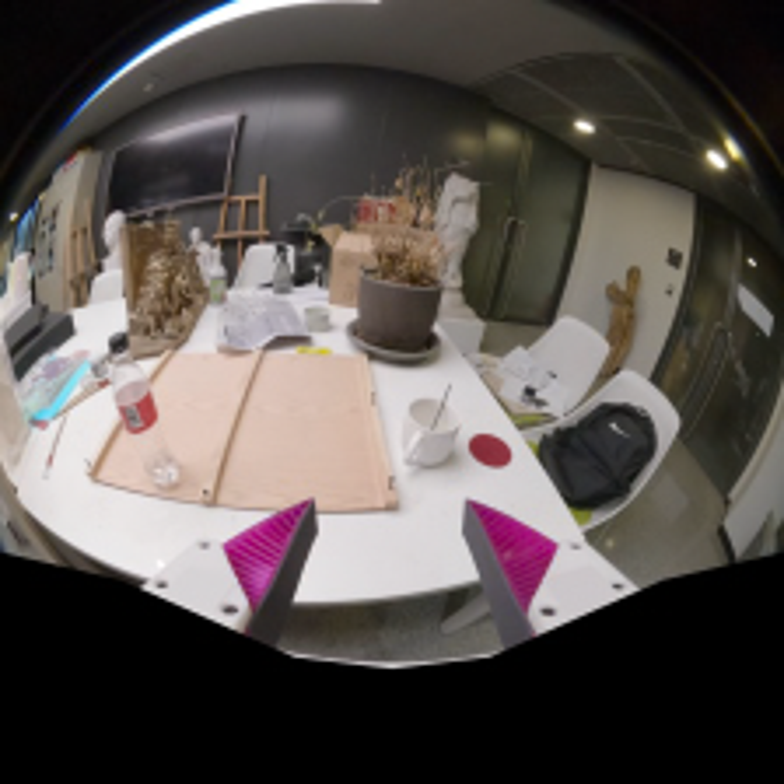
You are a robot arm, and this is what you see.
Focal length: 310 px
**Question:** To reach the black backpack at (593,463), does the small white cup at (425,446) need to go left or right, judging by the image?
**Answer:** right

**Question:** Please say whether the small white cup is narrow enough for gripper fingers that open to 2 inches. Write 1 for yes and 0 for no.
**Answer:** 0

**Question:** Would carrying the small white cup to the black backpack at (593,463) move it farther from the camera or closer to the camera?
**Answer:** farther

